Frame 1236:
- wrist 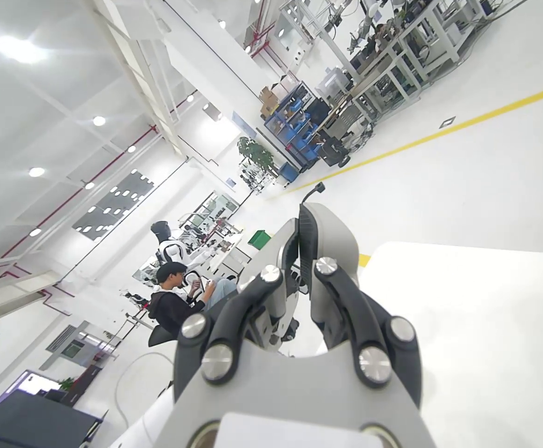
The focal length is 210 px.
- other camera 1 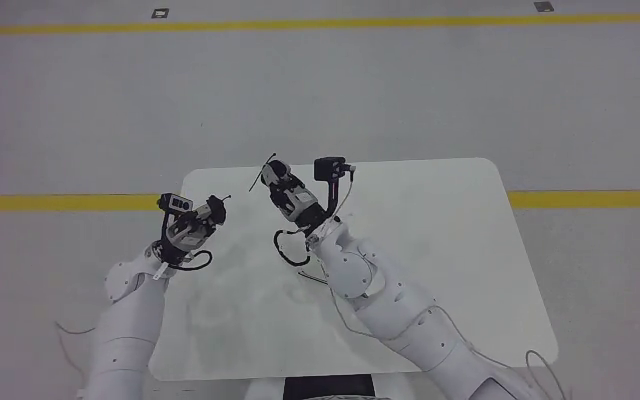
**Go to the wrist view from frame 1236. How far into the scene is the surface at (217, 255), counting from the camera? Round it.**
2.9 m

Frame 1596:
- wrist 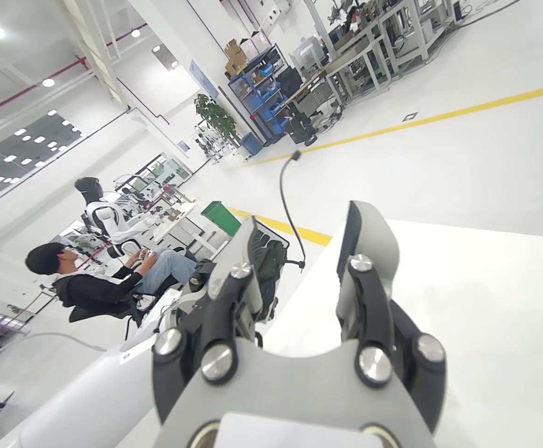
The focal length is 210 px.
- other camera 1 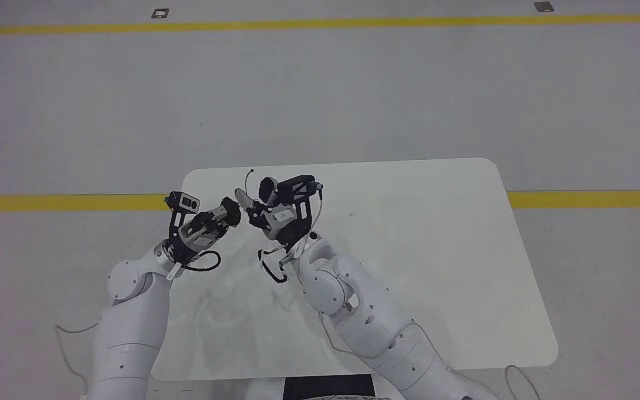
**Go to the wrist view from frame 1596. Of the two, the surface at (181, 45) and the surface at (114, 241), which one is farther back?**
the surface at (181, 45)

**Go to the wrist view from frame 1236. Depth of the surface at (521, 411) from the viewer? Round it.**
0.2 m

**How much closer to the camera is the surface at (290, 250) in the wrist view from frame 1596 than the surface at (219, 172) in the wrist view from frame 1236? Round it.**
5.1 m

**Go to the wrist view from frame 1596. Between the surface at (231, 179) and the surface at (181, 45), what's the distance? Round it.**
3.0 m

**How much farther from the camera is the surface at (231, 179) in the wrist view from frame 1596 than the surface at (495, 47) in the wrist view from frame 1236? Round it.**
3.3 m

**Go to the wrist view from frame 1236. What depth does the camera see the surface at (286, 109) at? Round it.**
4.8 m

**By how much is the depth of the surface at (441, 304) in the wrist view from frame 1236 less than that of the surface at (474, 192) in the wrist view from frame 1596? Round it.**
0.7 m

